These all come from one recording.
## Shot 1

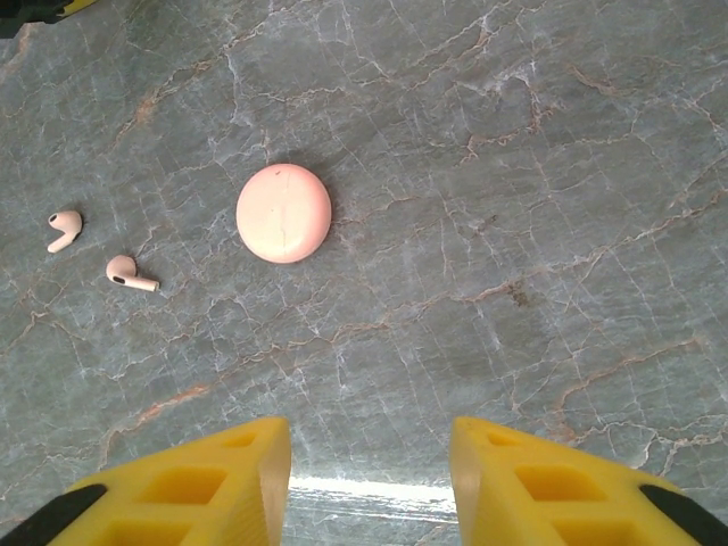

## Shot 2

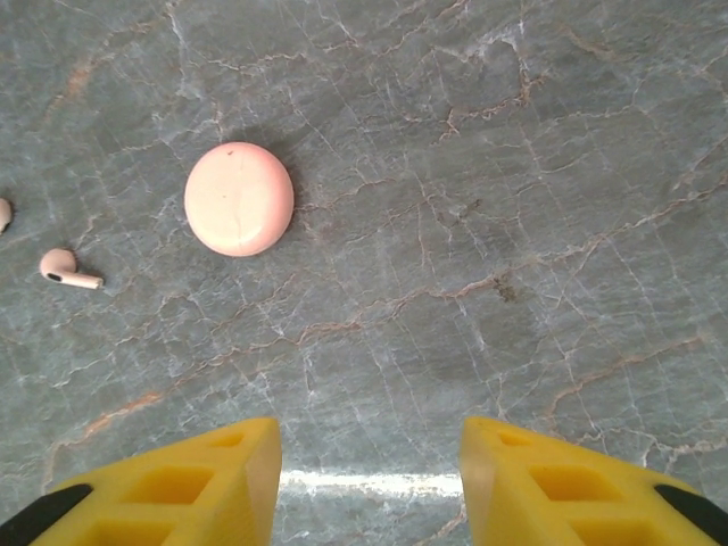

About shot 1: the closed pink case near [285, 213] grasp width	5 centimetres.
